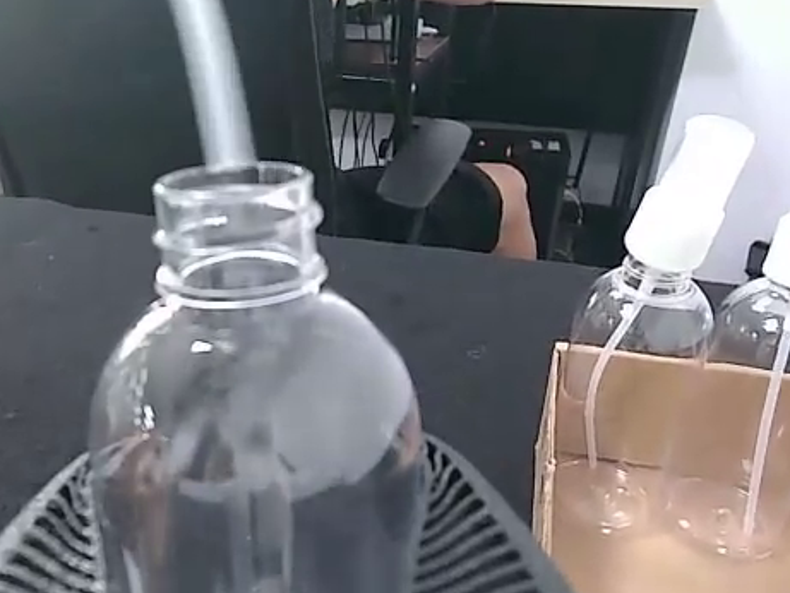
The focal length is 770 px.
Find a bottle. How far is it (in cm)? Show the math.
Position in the image: (645, 307)
Edges: (577, 515), (713, 116)
Size in the image = √((713 - 577)² + (515 - 116)²) = 422 px
Physical size ≈ 14.3 cm
Distance from the camera = focal length · physical size / size in the image = 770 · 14.3 / 422 = 26.1 cm
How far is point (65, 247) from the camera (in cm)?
44.7
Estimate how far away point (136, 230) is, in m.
0.458
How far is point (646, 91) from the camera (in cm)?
163.5
